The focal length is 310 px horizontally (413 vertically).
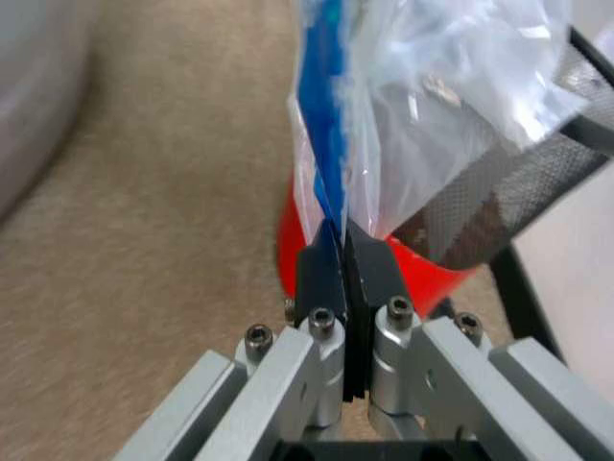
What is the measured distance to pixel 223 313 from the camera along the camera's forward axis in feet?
1.040

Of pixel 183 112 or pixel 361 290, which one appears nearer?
pixel 361 290

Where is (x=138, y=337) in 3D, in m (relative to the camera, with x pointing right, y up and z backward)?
(-0.147, -0.070, -0.275)

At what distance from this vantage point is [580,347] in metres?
0.387

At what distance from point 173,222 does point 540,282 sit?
503 millimetres

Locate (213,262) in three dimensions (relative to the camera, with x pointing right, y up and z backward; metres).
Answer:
(-0.099, -0.024, -0.342)

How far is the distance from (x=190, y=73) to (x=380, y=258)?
468mm

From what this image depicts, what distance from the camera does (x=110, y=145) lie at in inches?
14.27

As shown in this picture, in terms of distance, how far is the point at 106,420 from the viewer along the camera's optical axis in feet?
0.779

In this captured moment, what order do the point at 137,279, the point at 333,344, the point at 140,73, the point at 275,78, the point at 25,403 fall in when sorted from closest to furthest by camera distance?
the point at 333,344, the point at 25,403, the point at 137,279, the point at 140,73, the point at 275,78

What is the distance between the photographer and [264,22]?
66.8cm

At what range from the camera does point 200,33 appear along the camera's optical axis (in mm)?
551

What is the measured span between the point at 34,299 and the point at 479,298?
55.1cm

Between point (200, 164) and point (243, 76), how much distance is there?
0.194m

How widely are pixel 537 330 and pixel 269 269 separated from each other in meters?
0.386

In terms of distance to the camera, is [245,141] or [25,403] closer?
[25,403]

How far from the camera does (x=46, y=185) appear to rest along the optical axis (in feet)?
1.013

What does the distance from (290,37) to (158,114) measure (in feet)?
1.199

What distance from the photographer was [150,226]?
0.332m

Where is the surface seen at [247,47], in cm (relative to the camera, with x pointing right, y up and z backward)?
(-10.6, 26.5, -59.1)

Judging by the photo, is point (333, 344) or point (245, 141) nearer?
point (333, 344)

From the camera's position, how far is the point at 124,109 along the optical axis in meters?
0.396

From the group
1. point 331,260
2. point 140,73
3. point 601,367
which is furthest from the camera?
point 140,73
